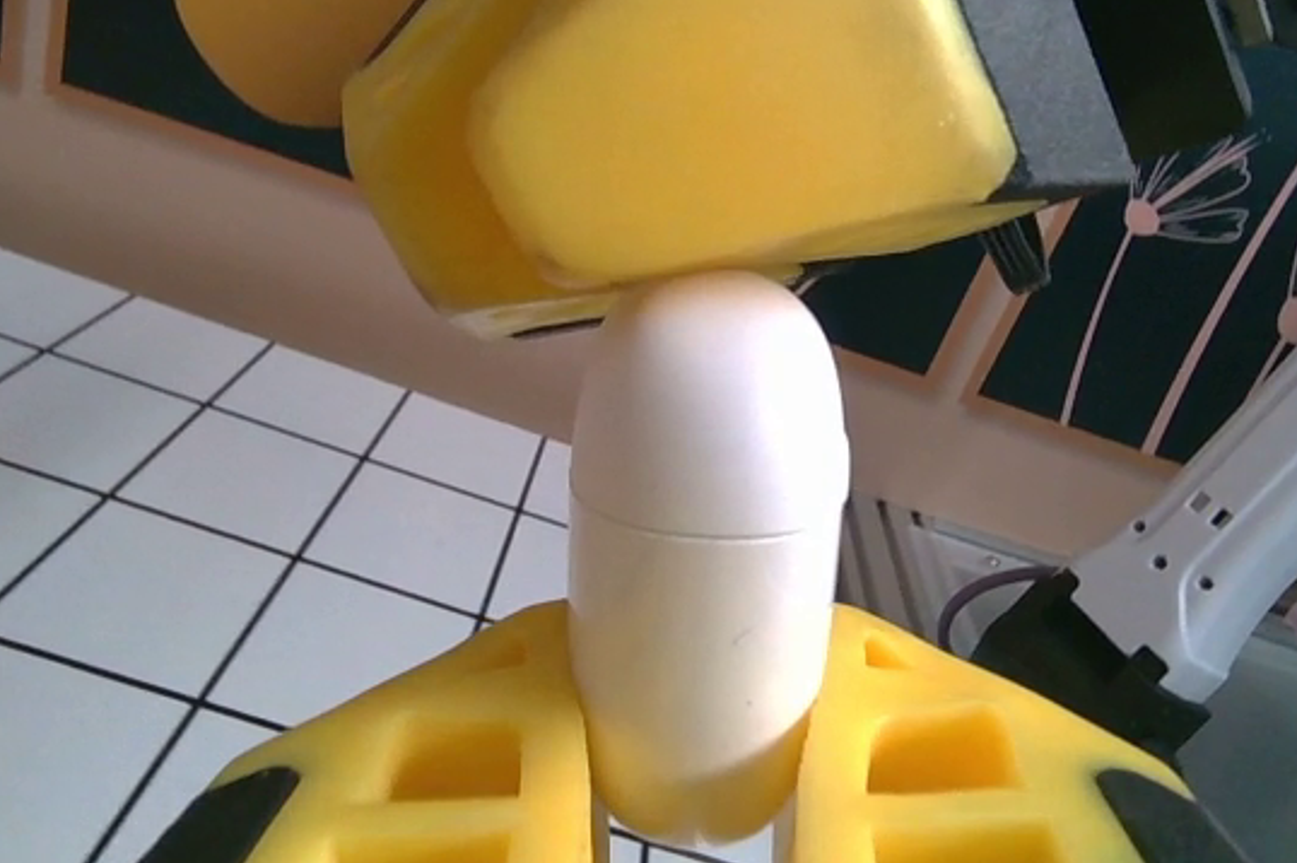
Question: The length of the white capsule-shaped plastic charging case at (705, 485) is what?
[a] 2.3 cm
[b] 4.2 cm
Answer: [b] 4.2 cm

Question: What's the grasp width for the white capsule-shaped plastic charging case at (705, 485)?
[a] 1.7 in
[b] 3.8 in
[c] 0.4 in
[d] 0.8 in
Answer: [d] 0.8 in

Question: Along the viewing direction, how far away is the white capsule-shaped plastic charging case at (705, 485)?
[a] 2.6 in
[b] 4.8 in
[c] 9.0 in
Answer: [a] 2.6 in

